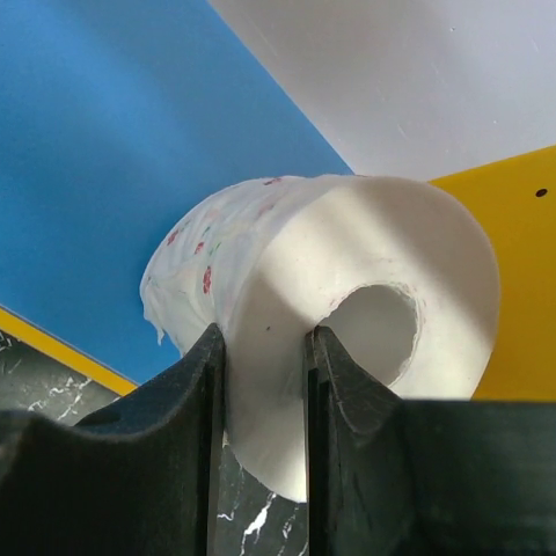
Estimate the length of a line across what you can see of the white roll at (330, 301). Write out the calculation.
True span ≈ 9.2 cm
Edges: (228, 365), (471, 215)
Apparent span = √((471 - 228)² + (365 - 215)²) = 286 px
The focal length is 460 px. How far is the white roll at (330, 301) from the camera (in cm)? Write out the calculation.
Depth = focal length · true span / apparent span = 460 · 9.2 / 286 = 14.8 cm
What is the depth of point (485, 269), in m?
0.160
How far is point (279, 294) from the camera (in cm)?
13.0
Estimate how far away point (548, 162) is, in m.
0.238
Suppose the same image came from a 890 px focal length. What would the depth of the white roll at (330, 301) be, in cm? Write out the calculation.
Depth = focal length · true span / apparent span = 890 · 9.2 / 286 = 28.6 cm
